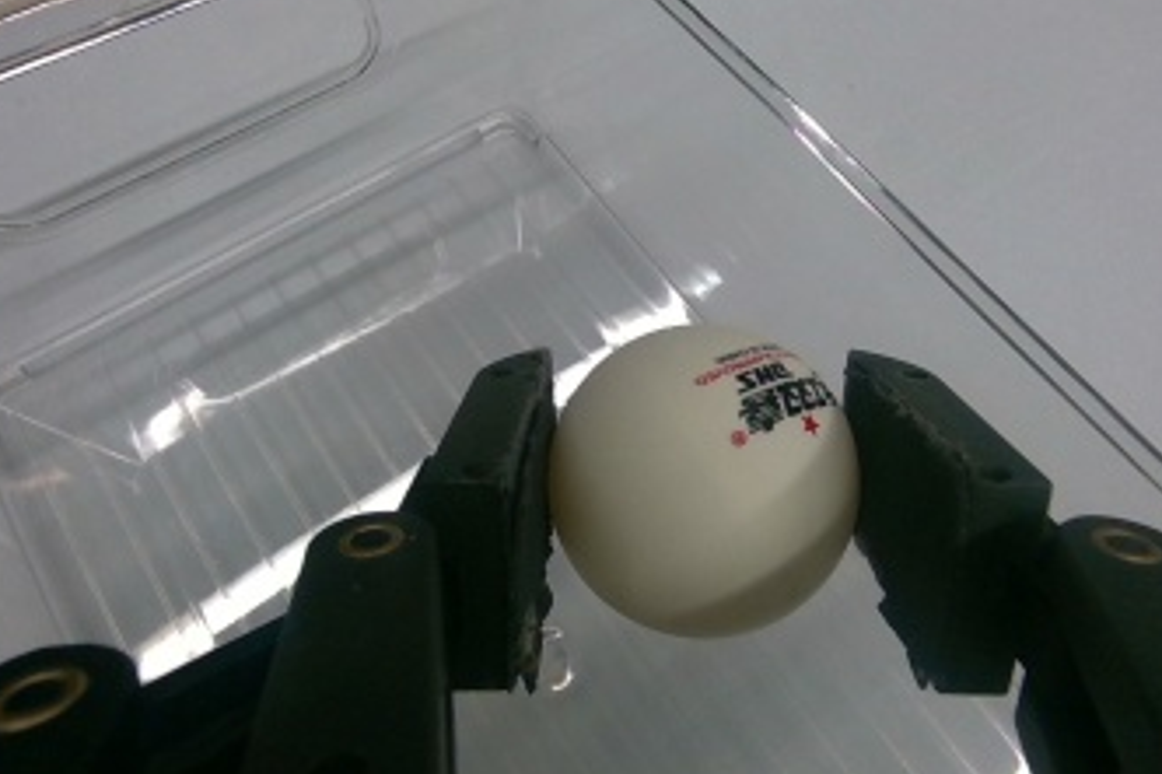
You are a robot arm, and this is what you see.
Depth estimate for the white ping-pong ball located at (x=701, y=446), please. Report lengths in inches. 2.8 in
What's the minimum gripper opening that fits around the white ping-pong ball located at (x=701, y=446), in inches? 1.3 in
